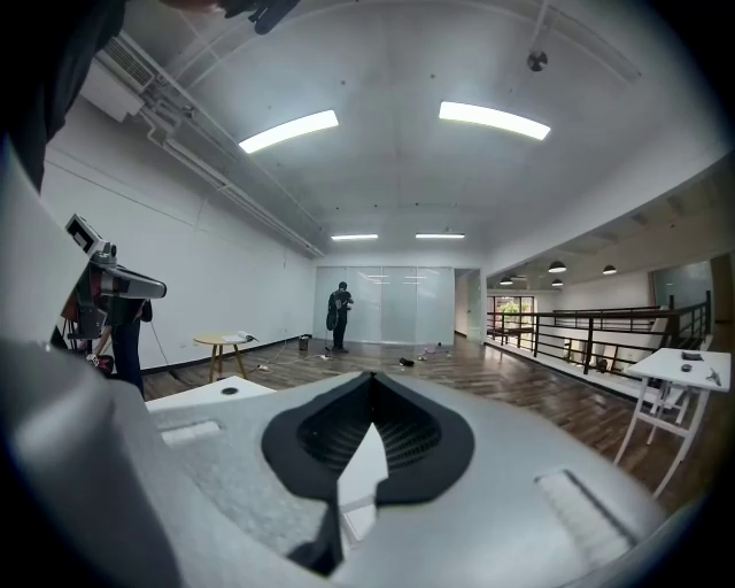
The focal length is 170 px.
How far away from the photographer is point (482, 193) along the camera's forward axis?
10.289 feet

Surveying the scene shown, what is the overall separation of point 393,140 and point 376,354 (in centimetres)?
397.0

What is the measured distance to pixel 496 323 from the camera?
4.34 metres

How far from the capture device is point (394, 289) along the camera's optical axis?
4895mm

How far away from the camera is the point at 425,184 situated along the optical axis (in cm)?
316.2

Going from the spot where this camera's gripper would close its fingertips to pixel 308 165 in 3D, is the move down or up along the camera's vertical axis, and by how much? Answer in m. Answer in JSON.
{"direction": "up", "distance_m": 2.438}

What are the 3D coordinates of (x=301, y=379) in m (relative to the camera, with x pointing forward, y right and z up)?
(2.162, -0.990, -1.151)

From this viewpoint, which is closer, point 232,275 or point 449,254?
point 232,275

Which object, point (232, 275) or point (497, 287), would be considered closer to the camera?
point (232, 275)

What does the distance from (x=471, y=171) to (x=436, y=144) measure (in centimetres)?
94.1

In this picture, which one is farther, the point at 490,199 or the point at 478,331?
the point at 478,331

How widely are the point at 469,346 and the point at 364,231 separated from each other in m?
4.37

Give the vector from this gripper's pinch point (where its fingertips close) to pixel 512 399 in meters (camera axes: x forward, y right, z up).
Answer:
(1.407, 1.595, -1.133)

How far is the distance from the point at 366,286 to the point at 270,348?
9.724 feet

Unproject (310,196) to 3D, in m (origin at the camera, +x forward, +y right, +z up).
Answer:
(3.627, -1.469, 2.294)

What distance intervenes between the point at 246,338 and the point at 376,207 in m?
3.97

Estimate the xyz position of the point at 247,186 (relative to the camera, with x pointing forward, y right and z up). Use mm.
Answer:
(2451, -2277, 1966)

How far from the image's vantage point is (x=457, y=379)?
2276 mm

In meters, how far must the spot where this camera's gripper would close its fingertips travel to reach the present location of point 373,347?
4.34

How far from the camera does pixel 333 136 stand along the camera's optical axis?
2.09 meters

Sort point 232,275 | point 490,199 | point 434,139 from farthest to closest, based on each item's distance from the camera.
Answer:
point 490,199 > point 232,275 > point 434,139

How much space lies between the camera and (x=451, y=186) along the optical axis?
10.232 feet

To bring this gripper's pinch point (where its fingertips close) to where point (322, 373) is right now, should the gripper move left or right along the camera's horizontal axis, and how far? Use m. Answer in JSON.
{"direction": "left", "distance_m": 0.766}

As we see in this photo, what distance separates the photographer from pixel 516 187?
2.69 meters

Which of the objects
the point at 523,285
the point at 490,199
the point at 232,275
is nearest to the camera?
the point at 232,275

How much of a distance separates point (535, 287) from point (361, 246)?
523.8 centimetres

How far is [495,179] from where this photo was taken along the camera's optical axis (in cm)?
264.8
